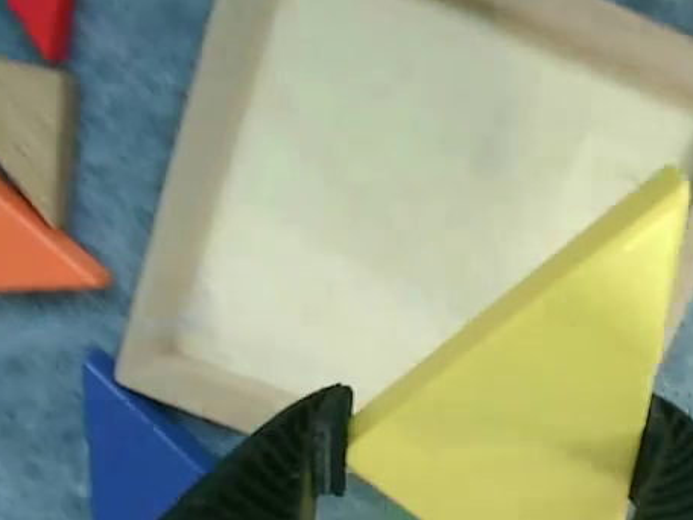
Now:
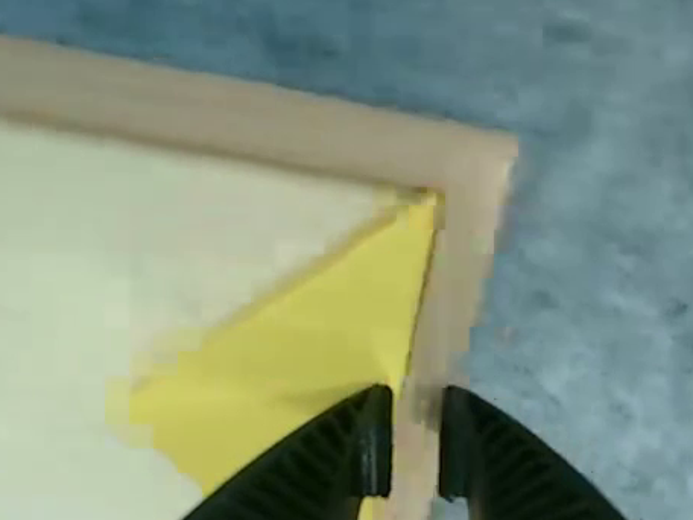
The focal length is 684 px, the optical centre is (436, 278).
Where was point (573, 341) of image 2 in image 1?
out of view
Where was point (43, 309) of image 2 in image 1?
[404, 160]
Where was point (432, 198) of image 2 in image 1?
out of view
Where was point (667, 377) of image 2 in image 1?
out of view
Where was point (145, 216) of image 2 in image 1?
[510, 102]
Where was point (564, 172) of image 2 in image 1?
out of view
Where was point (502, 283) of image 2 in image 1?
out of view
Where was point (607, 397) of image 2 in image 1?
out of view
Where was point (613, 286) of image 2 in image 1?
out of view
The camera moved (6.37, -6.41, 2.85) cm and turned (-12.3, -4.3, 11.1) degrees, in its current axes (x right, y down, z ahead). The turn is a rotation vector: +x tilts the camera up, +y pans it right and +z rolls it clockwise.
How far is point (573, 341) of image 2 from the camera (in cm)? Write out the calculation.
In image 1: out of view, so can't triangulate
Depth ≈ 12.1 cm
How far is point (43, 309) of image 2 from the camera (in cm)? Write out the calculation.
In image 1: (404, 160)
Lens distortion: small
With the camera's turn undone = (404, 160) rotated by (12.3, 4.3, -11.1) degrees = (417, 6)
Shift in x = 417 - 43 = 374 px
Pixels from centre = 417 - 436 = -19 px
Depth = (focal length · move right - pixels from centre · move ahead) / shift = (684 · 6.37 - (-19) · 2.85) / 374 = (4357.08 - (-54.15)) / 374 = 4411.23 / 374 = 11.8 cm
